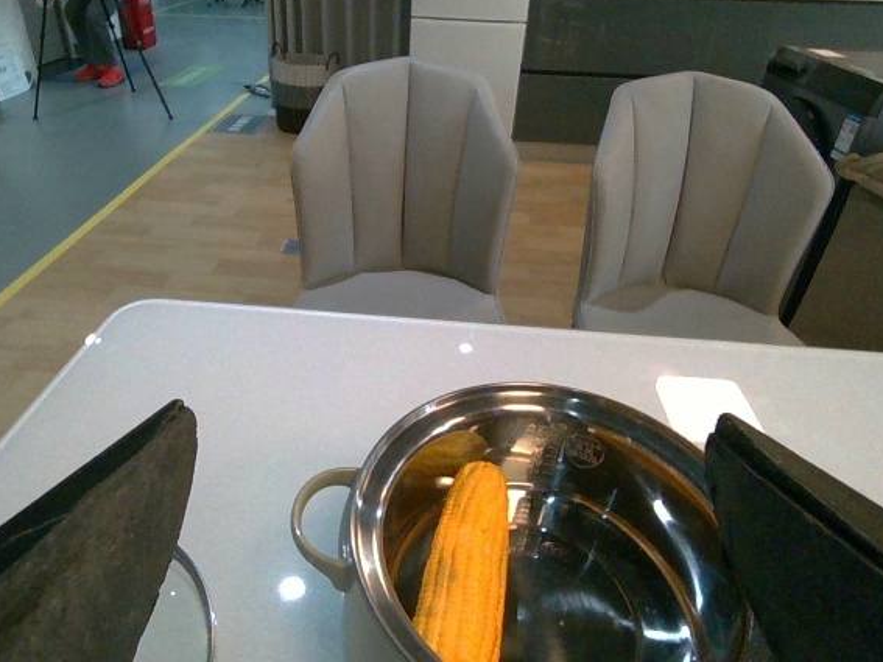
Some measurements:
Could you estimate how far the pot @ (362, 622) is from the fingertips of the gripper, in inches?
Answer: The pot @ (362, 622) is 11 in away.
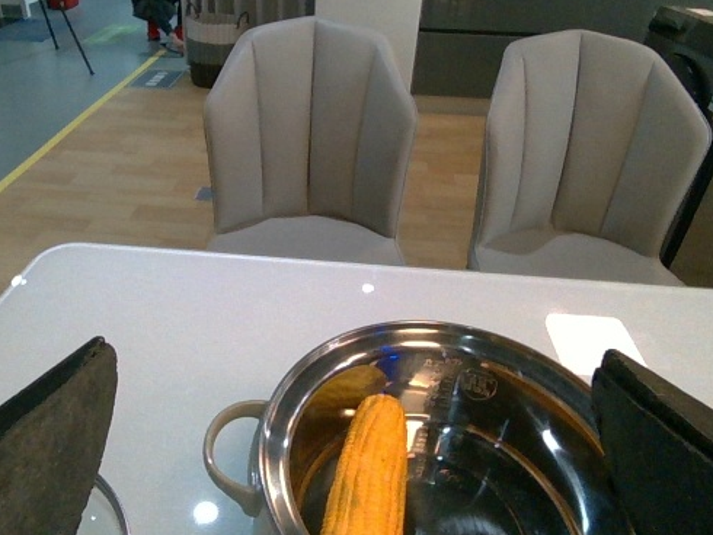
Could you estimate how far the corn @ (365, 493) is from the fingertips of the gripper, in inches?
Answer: The corn @ (365, 493) is 11 in away.
